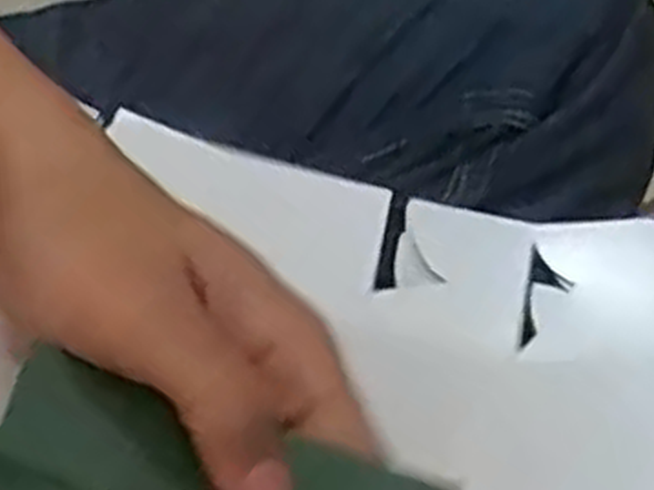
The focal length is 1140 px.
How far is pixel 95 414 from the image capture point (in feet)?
0.85

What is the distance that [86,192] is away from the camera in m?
0.27

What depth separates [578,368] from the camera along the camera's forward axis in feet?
1.39

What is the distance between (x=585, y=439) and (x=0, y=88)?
0.751 feet

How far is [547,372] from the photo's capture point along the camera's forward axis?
1.393 feet

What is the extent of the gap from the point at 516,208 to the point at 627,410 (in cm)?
8.9

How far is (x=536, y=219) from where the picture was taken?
44.6cm

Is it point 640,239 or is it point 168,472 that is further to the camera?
point 640,239

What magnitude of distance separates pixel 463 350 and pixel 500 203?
0.06 metres

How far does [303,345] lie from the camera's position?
0.28 meters

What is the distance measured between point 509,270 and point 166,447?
21.5 cm

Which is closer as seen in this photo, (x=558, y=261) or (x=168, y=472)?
(x=168, y=472)

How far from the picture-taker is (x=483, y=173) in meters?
0.44

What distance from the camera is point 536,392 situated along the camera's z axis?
1.371 feet

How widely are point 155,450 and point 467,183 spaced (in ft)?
0.70

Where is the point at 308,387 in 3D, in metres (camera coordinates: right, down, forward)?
(-0.004, 0.034, 0.273)

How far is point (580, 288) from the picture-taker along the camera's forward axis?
0.44m

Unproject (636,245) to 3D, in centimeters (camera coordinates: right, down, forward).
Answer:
(12.2, 0.0, 44.4)

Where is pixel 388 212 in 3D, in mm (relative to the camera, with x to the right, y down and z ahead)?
(24, -12, 437)

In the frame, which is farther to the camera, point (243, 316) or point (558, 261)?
point (558, 261)
